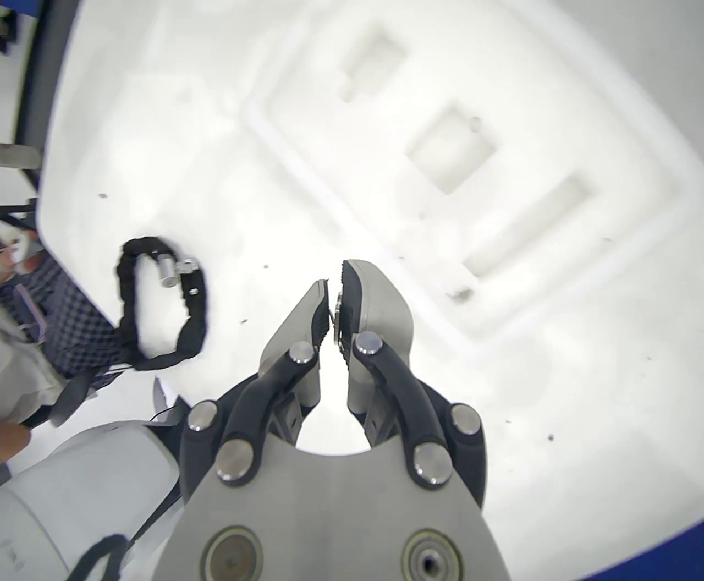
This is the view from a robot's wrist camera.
Find the real distance, not the image one, between pixel (x=573, y=164) and pixel (x=344, y=142). Report lengths in mm. No need to be exact.
169 mm.
Find the real distance, not the image one, between pixel (x=340, y=170) and pixel (x=257, y=178). Report lengths in mm. No need to be exact.
115 mm.
Find the real distance, not the image one, between pixel (x=561, y=271) and pixel (x=204, y=340). Report lengths in mm. No need to be exact.
416 mm.
